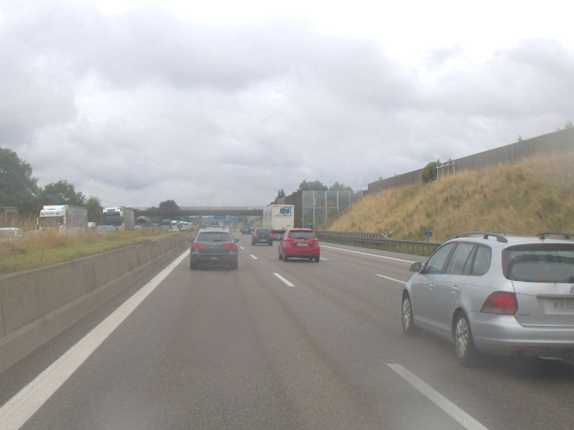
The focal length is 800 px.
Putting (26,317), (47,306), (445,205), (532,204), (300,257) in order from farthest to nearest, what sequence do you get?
(445,205) > (532,204) > (300,257) > (47,306) > (26,317)

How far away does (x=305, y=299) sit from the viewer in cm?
1717

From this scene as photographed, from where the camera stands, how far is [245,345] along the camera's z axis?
10373 mm

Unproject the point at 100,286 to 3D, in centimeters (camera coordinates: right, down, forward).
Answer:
(-369, 134, 1567)

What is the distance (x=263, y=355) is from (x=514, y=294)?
309 cm

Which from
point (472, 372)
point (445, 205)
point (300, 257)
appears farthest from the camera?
point (445, 205)

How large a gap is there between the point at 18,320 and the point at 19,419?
121 inches

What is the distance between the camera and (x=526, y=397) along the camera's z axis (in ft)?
24.7

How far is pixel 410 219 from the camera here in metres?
75.9

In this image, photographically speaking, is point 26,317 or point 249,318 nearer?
point 26,317

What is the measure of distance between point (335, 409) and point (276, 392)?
0.82 meters

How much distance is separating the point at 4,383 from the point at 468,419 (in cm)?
425

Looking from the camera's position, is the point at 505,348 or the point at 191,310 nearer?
the point at 505,348

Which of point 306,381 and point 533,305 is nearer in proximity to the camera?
point 533,305

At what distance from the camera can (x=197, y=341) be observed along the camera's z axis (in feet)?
35.2

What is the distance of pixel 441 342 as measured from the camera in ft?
34.6

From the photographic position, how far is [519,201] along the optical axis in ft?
176

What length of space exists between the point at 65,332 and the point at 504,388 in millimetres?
6197

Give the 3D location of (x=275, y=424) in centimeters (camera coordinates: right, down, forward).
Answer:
(-9, 157, 629)

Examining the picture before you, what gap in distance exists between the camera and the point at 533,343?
752cm

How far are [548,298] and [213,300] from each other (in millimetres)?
10107

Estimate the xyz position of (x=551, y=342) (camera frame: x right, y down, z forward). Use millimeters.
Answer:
(2347, 1081, 7306)

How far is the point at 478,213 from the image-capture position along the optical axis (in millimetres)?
56841
